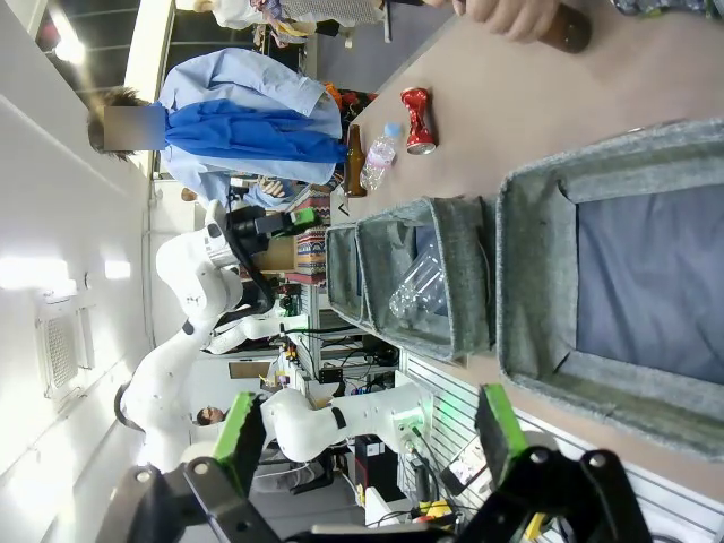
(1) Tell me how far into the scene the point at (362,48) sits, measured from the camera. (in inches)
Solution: roughly 129.3 inches
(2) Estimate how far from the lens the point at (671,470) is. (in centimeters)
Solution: roughly 27.2 centimeters
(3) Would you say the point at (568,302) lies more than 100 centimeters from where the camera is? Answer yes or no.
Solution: no
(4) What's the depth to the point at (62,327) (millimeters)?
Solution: roughly 2462 millimeters
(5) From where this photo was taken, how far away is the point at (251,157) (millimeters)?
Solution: roughly 1205 millimeters
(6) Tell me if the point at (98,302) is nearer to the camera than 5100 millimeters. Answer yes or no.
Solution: yes
